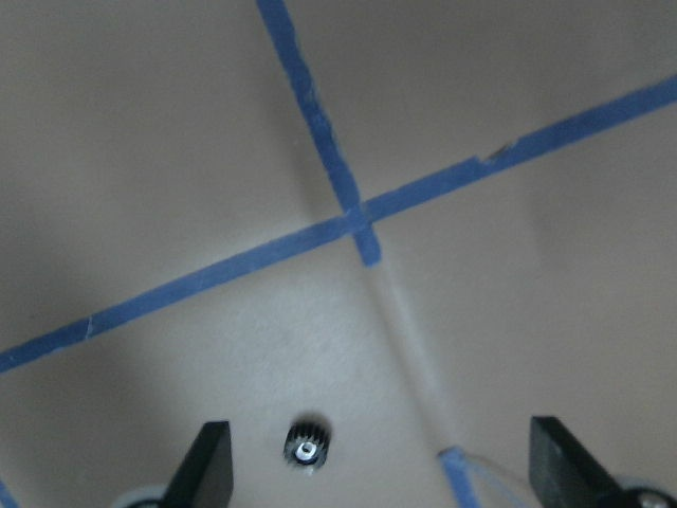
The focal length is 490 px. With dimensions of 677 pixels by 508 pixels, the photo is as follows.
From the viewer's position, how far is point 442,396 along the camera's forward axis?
9.23 inches

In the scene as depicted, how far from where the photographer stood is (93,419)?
25.3 cm

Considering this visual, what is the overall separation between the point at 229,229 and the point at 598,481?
0.537 ft

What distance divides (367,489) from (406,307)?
103 millimetres

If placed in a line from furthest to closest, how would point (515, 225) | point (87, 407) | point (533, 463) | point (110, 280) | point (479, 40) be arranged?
point (87, 407) > point (110, 280) > point (515, 225) > point (479, 40) > point (533, 463)

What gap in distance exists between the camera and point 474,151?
0.200 m

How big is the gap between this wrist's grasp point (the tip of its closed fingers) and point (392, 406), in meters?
0.081

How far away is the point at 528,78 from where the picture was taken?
191 millimetres

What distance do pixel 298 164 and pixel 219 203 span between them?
0.129 feet

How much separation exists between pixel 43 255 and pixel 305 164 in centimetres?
13.0

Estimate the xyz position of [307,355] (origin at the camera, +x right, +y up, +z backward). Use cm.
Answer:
(-1.6, -4.8, -23.3)

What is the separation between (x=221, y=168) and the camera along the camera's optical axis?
0.210 m

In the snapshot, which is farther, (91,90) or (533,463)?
(91,90)

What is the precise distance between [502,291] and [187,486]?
0.506ft

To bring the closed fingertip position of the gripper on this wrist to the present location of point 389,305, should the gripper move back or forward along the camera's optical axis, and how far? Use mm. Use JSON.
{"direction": "forward", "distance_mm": 62}

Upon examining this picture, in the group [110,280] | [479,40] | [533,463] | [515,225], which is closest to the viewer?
[533,463]

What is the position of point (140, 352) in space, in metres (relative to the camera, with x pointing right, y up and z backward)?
(-0.098, -0.048, -0.239)

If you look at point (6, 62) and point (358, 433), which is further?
point (358, 433)

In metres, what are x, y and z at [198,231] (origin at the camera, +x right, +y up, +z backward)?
(-0.063, 0.010, -0.219)

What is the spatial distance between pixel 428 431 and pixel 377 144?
0.459 feet

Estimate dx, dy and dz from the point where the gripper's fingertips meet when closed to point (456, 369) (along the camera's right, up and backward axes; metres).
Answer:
(0.042, 0.004, -0.070)

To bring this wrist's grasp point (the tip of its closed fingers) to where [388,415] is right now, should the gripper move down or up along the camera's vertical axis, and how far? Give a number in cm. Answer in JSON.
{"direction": "down", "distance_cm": 2.1}

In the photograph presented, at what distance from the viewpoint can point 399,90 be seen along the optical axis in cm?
19.5

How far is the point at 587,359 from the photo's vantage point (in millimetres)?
224

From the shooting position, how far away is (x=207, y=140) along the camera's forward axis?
0.677 ft

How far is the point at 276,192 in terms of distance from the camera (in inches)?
8.30
